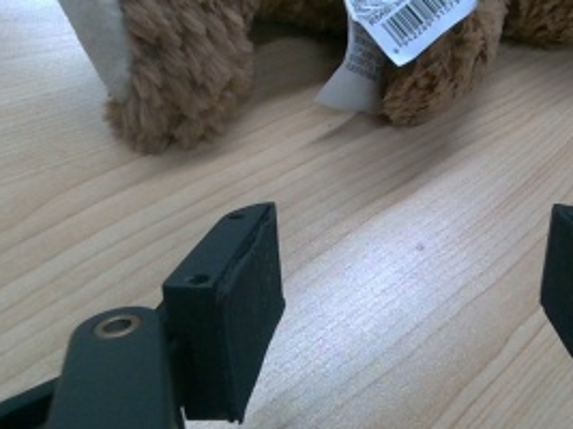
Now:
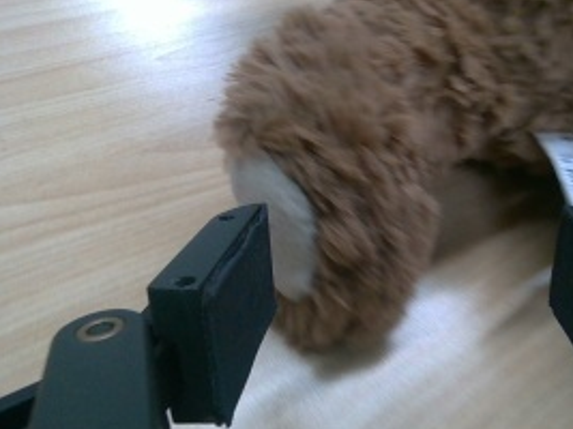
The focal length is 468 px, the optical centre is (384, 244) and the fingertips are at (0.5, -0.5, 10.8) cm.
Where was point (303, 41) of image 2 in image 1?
out of view
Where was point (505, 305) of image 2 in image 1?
[321, 128]
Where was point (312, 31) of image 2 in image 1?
out of view
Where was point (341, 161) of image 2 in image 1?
out of view
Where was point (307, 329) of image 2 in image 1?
[136, 117]
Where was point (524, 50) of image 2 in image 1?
out of view
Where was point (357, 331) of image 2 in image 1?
[183, 125]
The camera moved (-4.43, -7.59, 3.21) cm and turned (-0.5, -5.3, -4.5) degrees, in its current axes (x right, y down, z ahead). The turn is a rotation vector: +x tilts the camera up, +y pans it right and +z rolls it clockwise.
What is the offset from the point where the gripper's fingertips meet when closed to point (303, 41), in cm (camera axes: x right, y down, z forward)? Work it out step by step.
Match in image 1: out of view, so can't triangulate
Depth by eye ≈ 14.1 cm
Right of the camera = (x − centre x) × depth / focal length = (303 − 384) × 14.1 / 468 = -2.4 cm
Down from the camera = (y − centre y) × depth / focal length = (41 − 244) × 14.1 / 468 = -6.1 cm
Offset = (right, down, depth) − fingertips = (-2.4, -6.1, 14.1) − (0.5, -0.5, 10.8) = (-2.9, -5.6, 3.3) cm
Would closing now pinch that exact spot? no
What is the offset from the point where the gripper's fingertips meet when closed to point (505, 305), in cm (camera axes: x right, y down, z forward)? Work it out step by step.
Match in image 1: (321, 128)
Lens distortion: small
With the camera's turn undone = (321, 128) rotated by (0.5, 5.3, 4.5) degrees = (374, 122)
Disparity in y = 122 − 305 = -183 px
Pixels from centre = 122 − 244 = -122 px
Depth = (focal length × move down − pixels from centre × move ahead) / disparity = (468 × (-7.59) − (-122) × 3.21) / (-183) = (-3552.12 − (-391.62)) / (-183) = -3160.5 / (-183) = 17.3 cm
Right of the camera = (x − centre x) × depth / focal length = (505 − 384) × 17.3 / 468 = 4.5 cm
Down from the camera = (y − centre y) × depth / focal length = (305 − 244) × 17.3 / 468 = 2.3 cm
Offset = (right, down, depth) − fingertips = (4.5, 2.3, 17.3) − (0.5, -0.5, 10.8) = (4.0, 2.8, 6.5) cm
Would closing now pinch that exact spot? no
